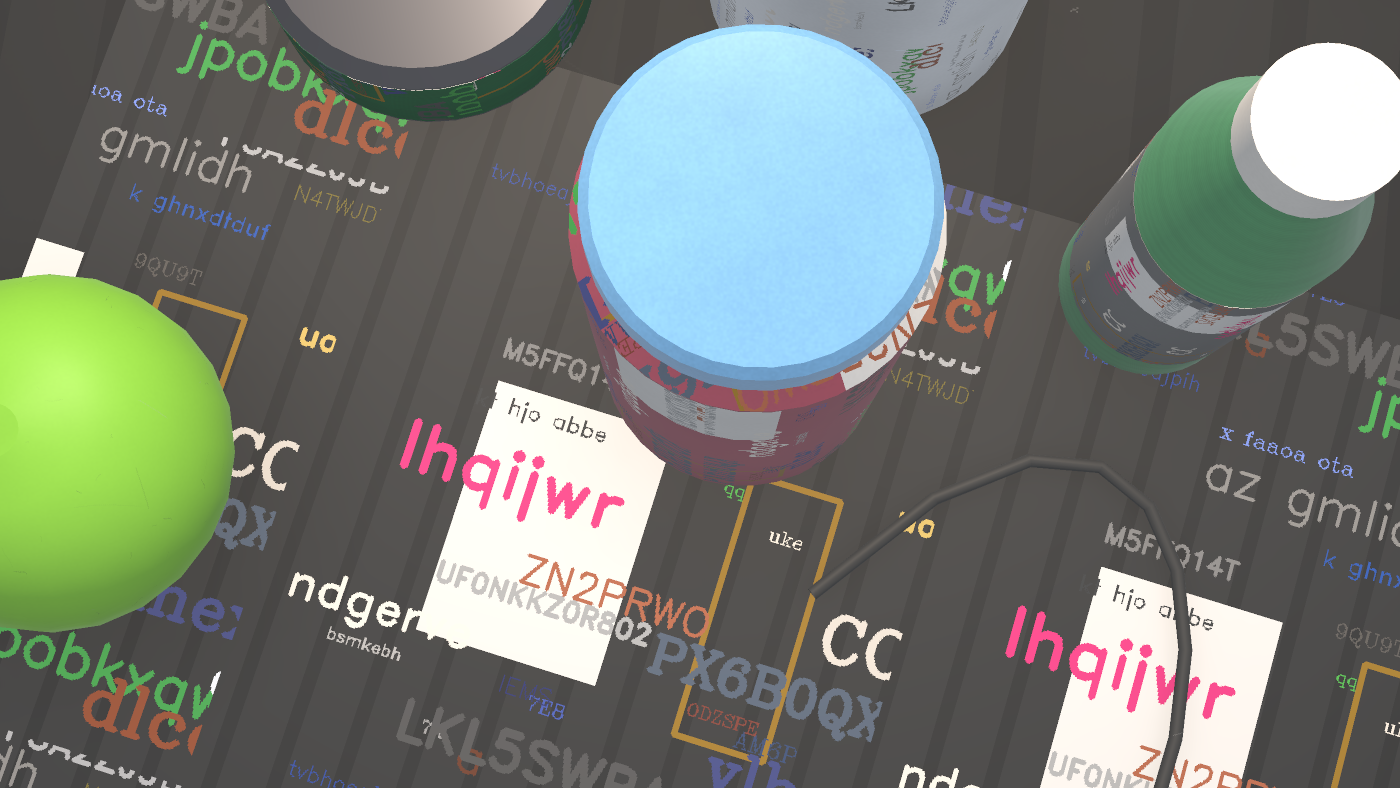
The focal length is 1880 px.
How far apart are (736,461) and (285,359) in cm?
13.2

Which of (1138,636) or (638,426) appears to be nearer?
(638,426)

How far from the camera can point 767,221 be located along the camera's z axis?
0.330 metres

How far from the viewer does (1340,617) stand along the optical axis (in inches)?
18.56

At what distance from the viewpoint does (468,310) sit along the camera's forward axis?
48.4 centimetres

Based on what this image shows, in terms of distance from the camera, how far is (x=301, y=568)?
0.473 metres

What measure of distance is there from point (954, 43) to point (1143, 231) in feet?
0.228

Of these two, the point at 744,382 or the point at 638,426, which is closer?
the point at 744,382

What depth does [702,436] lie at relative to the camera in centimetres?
39.0

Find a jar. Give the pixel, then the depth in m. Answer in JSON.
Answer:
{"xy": [755, 247], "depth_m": 0.329}

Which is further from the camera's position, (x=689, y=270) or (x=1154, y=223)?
(x=1154, y=223)

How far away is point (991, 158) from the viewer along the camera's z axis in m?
0.490

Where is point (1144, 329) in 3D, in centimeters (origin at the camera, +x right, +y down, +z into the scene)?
(10.4, -1.5, 43.8)

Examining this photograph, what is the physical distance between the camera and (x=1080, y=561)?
474 mm

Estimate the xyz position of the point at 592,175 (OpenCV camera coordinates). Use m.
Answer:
(-0.019, -0.039, 0.331)

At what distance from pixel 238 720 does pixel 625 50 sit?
198mm

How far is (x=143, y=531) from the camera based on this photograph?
1.360ft

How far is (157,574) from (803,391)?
0.557ft
